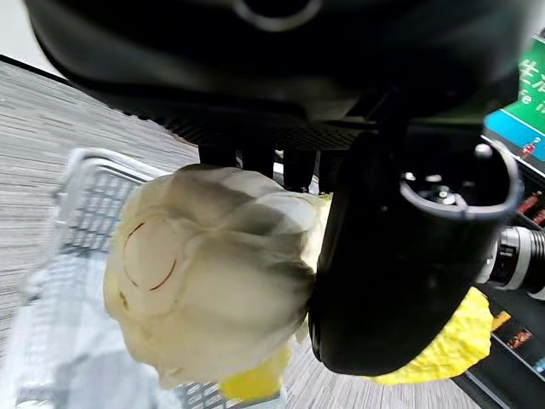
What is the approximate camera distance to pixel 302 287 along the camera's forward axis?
8.9 centimetres

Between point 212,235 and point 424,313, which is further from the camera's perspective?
point 212,235

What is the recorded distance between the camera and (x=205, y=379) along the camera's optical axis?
0.092 meters

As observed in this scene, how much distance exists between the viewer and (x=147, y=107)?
63 mm

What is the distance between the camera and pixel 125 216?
10.8 centimetres

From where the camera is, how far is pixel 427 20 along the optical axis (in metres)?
0.040

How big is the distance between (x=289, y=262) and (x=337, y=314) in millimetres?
23

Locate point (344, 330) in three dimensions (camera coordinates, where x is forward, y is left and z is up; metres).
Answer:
(0.079, -0.018, -0.035)

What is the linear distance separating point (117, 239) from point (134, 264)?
0.061ft

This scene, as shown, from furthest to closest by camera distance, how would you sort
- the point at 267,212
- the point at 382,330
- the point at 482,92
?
the point at 267,212 → the point at 382,330 → the point at 482,92

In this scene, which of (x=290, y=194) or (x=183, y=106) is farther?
(x=290, y=194)

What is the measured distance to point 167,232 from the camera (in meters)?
0.092

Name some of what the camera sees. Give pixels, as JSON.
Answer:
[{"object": "cabbage", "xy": [204, 273]}, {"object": "basket", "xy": [80, 183]}]

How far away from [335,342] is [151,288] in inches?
2.64

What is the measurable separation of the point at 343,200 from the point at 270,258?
0.033 metres

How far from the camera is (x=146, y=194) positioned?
10.5 cm

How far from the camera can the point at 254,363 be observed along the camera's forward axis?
0.093 metres

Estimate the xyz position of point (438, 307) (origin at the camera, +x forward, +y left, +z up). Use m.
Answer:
(0.065, -0.039, -0.023)
